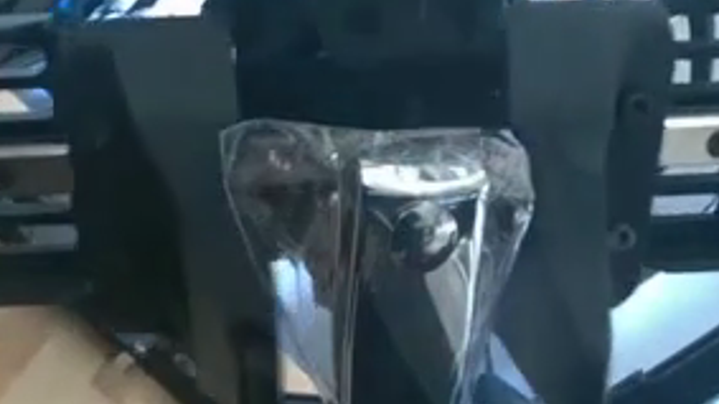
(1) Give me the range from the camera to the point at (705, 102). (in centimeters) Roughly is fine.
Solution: 18 cm
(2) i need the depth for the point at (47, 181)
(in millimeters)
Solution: 162 mm
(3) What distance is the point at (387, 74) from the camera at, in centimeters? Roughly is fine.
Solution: 16 cm
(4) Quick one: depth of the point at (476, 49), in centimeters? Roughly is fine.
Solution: 16 cm
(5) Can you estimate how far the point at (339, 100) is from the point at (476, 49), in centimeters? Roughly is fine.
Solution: 3 cm
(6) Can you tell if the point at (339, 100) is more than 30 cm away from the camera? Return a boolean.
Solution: false
